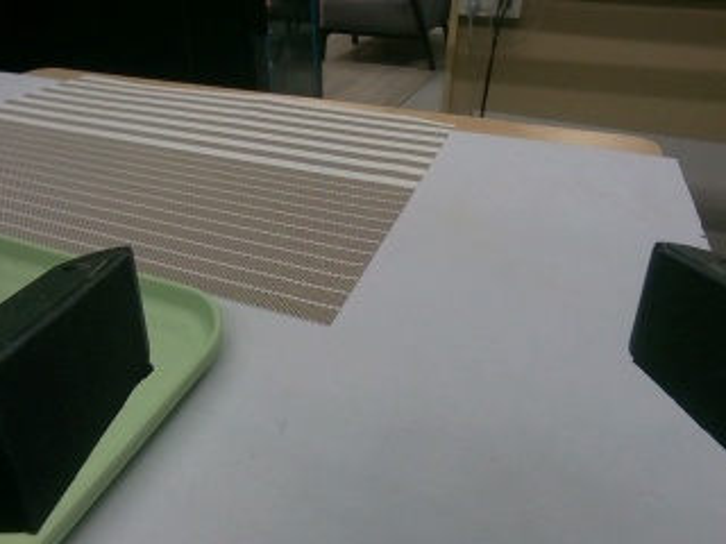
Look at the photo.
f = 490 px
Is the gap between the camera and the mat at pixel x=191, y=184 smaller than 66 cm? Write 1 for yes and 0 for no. 1
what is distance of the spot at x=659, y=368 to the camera 7.6 cm.
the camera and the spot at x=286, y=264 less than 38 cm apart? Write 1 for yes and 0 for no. 1
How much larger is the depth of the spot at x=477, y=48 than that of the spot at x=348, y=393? About 121.9 cm.
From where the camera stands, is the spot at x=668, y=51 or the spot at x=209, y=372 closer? The spot at x=209, y=372 is nearer the lens.
